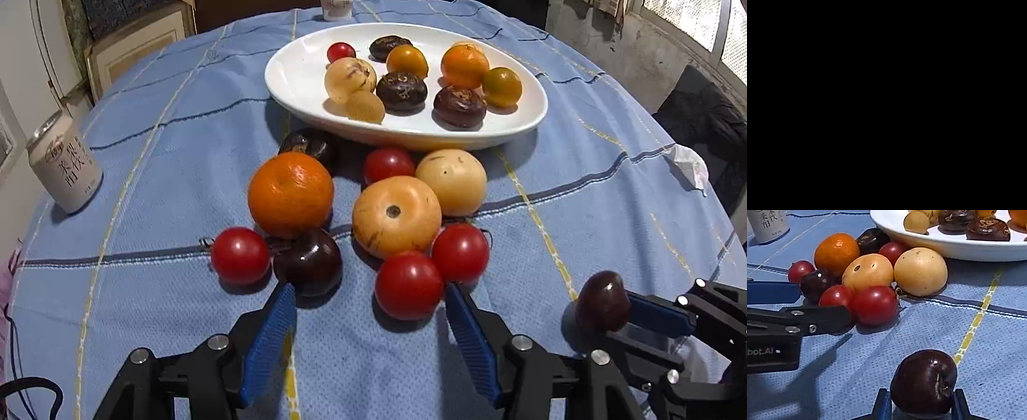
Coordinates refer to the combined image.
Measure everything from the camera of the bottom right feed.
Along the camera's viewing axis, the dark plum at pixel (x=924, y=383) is 11.3 centimetres out.
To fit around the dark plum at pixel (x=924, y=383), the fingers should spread 2.8 centimetres.
